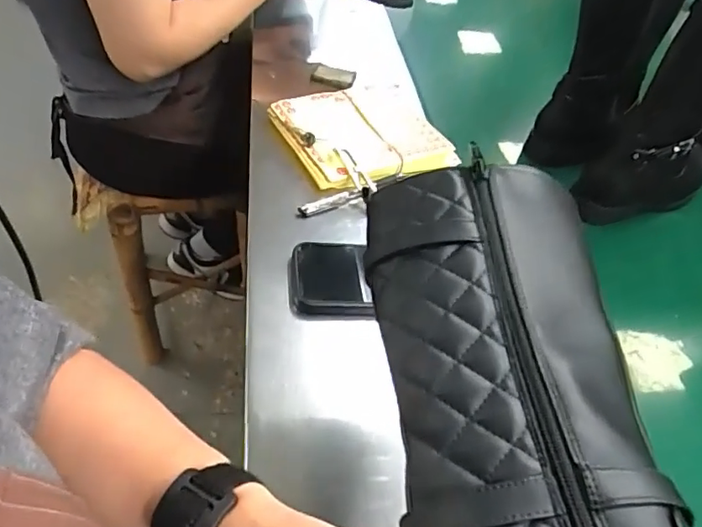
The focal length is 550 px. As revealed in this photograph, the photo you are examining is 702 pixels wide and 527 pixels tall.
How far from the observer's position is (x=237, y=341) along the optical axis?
1.345m

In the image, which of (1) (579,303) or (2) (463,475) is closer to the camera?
(2) (463,475)

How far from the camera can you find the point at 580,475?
233 mm

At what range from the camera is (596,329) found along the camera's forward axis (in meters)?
0.293

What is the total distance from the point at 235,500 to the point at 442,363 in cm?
12.1

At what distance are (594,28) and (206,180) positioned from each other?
65.4cm

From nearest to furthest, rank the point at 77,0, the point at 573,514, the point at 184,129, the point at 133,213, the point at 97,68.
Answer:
the point at 573,514 → the point at 77,0 → the point at 97,68 → the point at 184,129 → the point at 133,213

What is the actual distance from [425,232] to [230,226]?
0.992 meters

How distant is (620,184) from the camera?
66.0 centimetres

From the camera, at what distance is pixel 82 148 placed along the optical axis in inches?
34.10

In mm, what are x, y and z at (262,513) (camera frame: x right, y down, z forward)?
(-43, 118, 263)

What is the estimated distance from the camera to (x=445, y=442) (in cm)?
25.4

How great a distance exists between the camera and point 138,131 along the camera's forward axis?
2.639ft

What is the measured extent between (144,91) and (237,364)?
0.747m

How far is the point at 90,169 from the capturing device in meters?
0.923

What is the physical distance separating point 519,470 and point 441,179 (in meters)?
0.177

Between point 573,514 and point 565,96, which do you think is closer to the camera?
point 573,514

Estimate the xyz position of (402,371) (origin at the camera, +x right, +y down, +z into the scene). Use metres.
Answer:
(0.025, 0.054, 0.281)

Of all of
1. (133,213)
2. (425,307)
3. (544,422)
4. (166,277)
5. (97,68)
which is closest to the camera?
(544,422)

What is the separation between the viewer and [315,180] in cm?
61.9

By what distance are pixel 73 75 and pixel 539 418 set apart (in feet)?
2.502

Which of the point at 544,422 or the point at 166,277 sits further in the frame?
the point at 166,277

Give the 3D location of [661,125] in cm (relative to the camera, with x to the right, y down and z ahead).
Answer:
(34.7, -15.7, 63.7)
